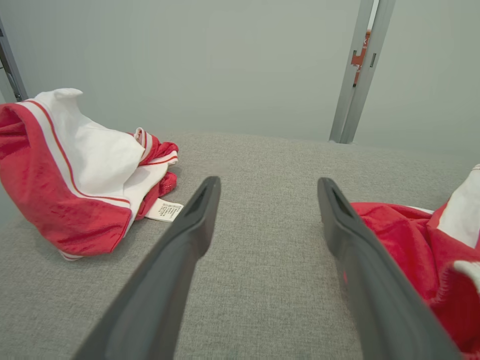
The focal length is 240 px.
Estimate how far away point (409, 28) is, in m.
0.59
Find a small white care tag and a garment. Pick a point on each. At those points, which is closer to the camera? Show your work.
Small white care tag: pixel (164, 211), depth ~ 25.9 cm
Garment: pixel (82, 169), depth ~ 22.6 cm
Comparison: 22.6 < 25.9
Answer: garment
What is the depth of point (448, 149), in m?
0.75
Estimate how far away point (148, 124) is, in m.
0.77
